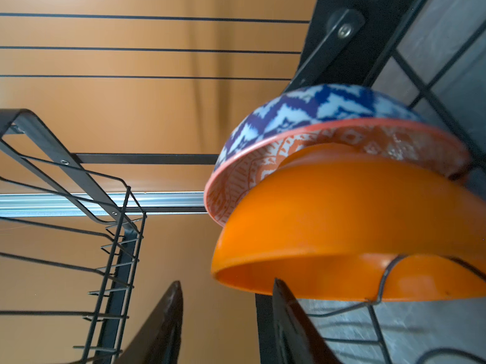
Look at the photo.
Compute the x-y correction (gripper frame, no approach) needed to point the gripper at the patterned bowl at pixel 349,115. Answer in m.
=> 0.043 meters right, 0.071 meters up.
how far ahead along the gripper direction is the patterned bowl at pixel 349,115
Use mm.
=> 10 millimeters.
